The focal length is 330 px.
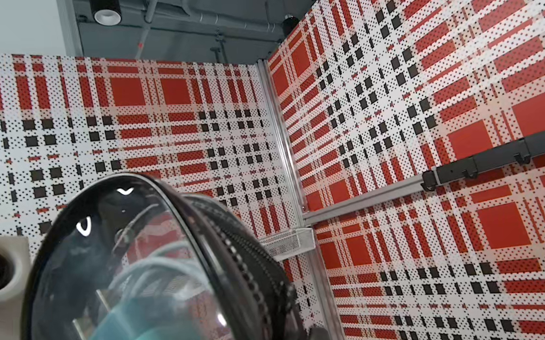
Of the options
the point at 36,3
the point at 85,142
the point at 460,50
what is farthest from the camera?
the point at 36,3

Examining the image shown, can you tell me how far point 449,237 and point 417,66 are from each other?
12.70 inches

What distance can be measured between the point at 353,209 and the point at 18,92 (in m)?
0.777

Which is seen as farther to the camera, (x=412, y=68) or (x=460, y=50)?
(x=412, y=68)

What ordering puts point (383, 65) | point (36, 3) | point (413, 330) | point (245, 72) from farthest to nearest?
point (245, 72) → point (36, 3) → point (413, 330) → point (383, 65)

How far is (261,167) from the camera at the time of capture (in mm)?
974

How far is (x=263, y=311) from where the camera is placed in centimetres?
9.2

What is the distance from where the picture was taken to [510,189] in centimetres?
51.3

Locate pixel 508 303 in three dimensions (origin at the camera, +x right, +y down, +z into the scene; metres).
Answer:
(0.429, 0.226, 0.549)

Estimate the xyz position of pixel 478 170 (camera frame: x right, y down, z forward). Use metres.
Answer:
(0.346, 0.001, 0.514)

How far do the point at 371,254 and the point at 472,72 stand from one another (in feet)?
1.484

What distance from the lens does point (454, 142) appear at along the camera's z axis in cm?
57.6

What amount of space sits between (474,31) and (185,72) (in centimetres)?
71.9

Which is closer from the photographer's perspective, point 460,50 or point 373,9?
point 460,50

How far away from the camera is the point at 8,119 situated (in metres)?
0.726

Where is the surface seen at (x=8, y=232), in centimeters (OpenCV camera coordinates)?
(-50.0, 11.2, 67.9)

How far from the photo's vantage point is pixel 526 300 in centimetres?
52.3

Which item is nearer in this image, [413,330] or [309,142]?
[413,330]

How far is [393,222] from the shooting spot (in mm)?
724

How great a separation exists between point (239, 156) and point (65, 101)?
42.3cm

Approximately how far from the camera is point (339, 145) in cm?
82.5

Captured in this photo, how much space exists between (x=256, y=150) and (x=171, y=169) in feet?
0.827

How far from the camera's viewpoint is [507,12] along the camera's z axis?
1.560 ft
